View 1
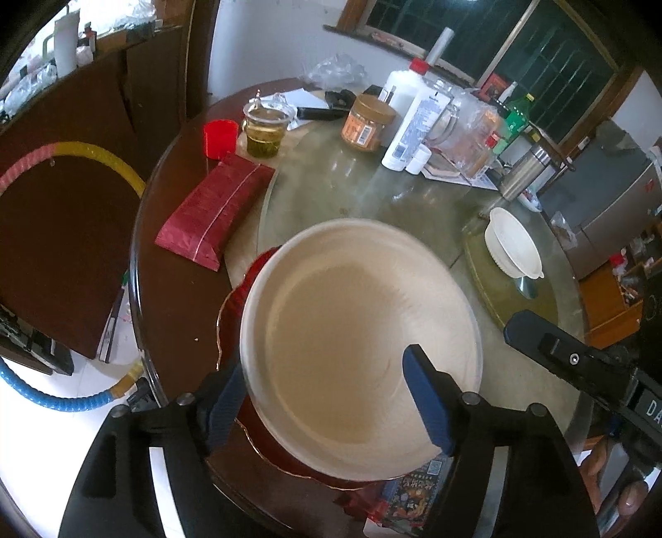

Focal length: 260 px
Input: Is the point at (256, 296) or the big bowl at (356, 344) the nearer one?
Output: point at (256, 296)
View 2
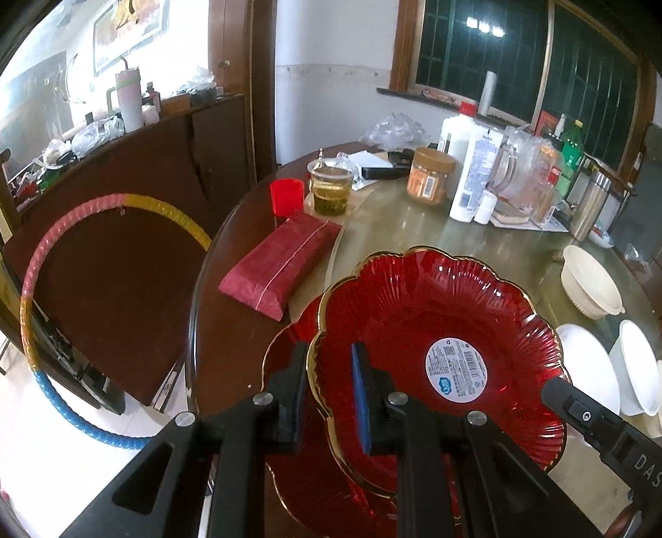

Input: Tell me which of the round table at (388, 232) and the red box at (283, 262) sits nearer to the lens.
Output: red box
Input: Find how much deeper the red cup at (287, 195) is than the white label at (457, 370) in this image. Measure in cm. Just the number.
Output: 25.6
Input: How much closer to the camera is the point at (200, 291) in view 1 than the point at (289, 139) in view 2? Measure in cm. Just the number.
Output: 147.1
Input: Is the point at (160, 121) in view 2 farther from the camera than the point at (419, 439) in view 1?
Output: Yep.
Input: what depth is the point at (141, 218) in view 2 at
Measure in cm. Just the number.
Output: 71.1
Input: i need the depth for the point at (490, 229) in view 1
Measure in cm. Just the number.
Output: 35.8
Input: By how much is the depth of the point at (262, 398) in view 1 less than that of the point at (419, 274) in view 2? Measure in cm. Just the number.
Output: 6.6
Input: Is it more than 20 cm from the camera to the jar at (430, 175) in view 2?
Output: Yep.
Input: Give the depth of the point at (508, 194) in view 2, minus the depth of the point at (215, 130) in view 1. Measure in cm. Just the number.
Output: 17.6
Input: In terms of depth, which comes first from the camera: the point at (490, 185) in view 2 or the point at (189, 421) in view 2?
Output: point at (189, 421) in view 2
